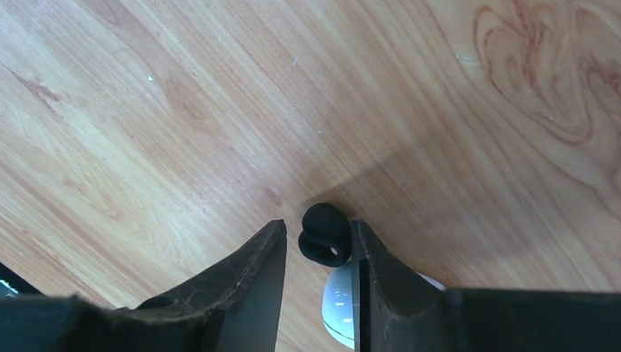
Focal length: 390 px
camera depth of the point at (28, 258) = 11.0 in
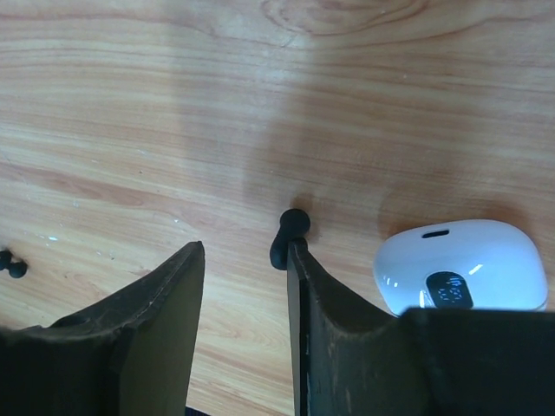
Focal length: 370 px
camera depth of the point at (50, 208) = 8.7 in
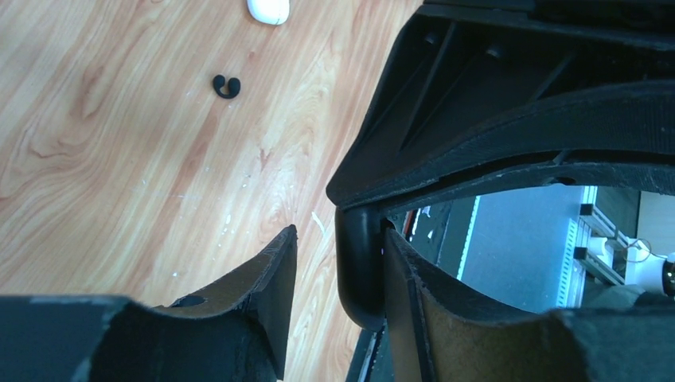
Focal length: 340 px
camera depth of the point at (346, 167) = 5.7 in
